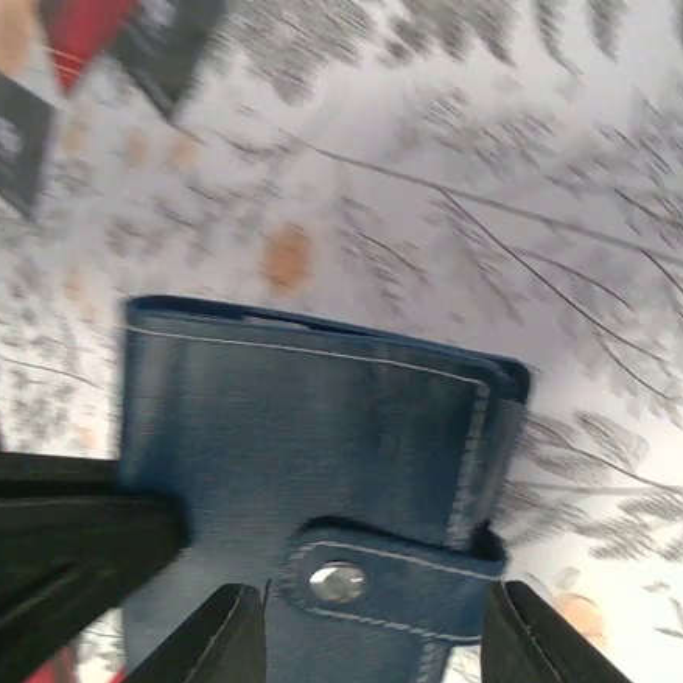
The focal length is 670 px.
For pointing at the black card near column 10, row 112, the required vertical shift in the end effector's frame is up.
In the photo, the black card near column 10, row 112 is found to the left of the gripper.
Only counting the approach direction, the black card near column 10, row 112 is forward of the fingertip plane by 262 mm.
